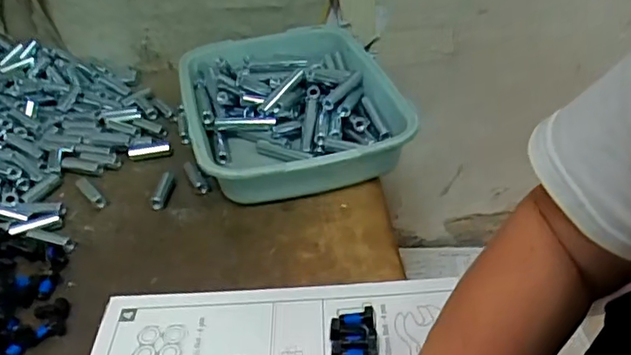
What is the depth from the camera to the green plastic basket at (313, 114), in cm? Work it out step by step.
Opposite edges: (189, 141), (409, 102)
Actual size across the line of sight ≈ 26.9 cm
Size in the image = sqrt((409 - 189)^2 + (141 - 102)^2) = 223 px
Focal length ≈ 560 px
Depth = focal length * actual size / size in the image = 560 * 26.9 / 223 = 67.6 cm
